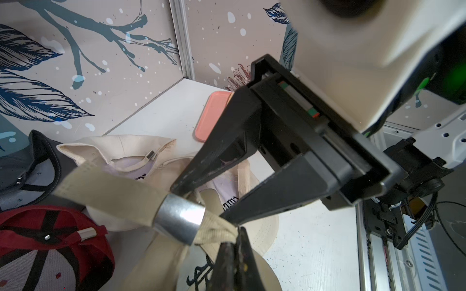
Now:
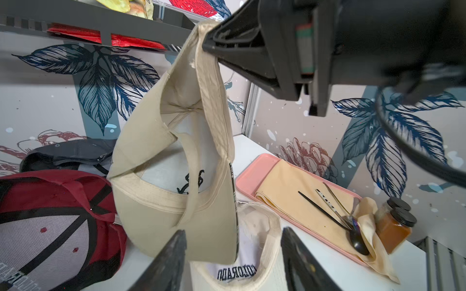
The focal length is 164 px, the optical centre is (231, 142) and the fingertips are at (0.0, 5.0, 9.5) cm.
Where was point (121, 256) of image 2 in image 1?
[111, 258]
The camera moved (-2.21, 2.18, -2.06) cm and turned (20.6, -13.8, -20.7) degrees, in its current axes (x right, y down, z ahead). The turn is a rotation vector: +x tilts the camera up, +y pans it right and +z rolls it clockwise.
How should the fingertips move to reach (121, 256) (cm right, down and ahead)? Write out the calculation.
In image 1: (111, 258)
Lens distortion: small, but non-square pixels can throw off triangulation
Depth ≈ 26.0 cm
Right of the camera ≈ -17.5 cm
Down from the camera ≈ 17.0 cm
Offset = (right, down, depth) − fingertips = (-17.5, 17.0, 26.0) − (0.0, 5.0, 9.5) = (-17.5, 12.0, 16.5) cm
Between the fingers? no
